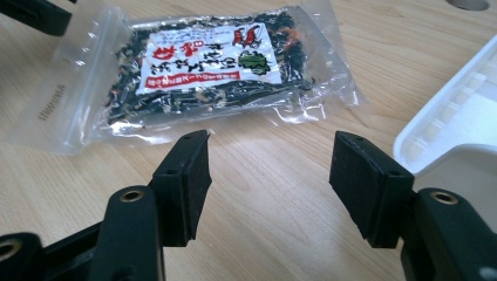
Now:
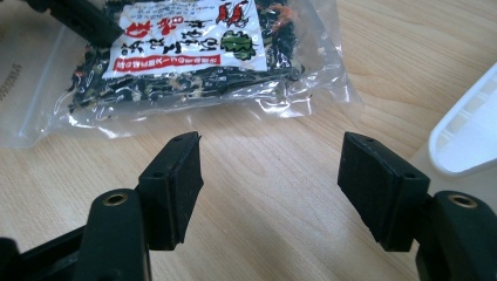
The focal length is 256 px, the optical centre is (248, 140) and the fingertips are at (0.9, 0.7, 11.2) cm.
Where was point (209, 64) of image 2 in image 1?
[230, 79]
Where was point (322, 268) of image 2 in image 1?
[306, 278]
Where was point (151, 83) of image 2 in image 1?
[180, 97]
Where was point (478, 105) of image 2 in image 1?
[451, 115]
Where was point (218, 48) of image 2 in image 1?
[236, 66]
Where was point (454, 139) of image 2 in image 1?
[428, 147]
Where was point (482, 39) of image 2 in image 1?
[453, 55]
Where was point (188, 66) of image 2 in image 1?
[211, 81]
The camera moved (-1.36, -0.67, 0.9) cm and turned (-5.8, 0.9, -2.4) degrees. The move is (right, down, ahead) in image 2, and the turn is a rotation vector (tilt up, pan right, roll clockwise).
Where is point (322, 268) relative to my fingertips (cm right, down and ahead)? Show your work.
Match in image 1: (306, 278)
Lens distortion: small
With the camera's turn undone = (306, 278) rotated by (5.8, -0.9, 2.4) degrees = (294, 248)
Disparity in x = 294 - 322 = -28 px
Pixels from centre = 294 - 248 = 46 px
Depth = (focal length * move right - pixels from centre * move ahead) / disparity = (256 * (-1.36) - 46 * 0.9) / (-28) = (-348.16 - 41.4) / (-28) = -389.56 / (-28) = 13.9 cm
Right of the camera: about 4.1 cm
Down from the camera: about 7.1 cm
From the fingertips = (right, down, depth) - fingertips = (4.1, 7.1, 13.9) - (0.9, 0.7, 11.2) = (3.2, 6.4, 2.7) cm
If I closed now, would that point be between the fingertips? no
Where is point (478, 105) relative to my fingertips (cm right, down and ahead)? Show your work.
Match in image 1: (451, 115)
Lens distortion: small
With the camera's turn undone = (451, 115) rotated by (5.8, -0.9, 2.4) degrees = (449, 97)
Disparity in x = 449 - 478 = -29 px
Pixels from centre = 449 - 248 = 201 px
Depth = (focal length * move right - pixels from centre * move ahead) / disparity = (256 * (-1.36) - 201 * 0.9) / (-29) = (-348.16 - 180.9) / (-29) = -529.06 / (-29) = 18.2 cm
Right of the camera: about 16.6 cm
Down from the camera: about -2.5 cm
From the fingertips = (right, down, depth) - fingertips = (16.6, -2.5, 18.2) - (0.9, 0.7, 11.2) = (15.7, -3.2, 7.0) cm
If I closed now, would that point be between the fingertips? no
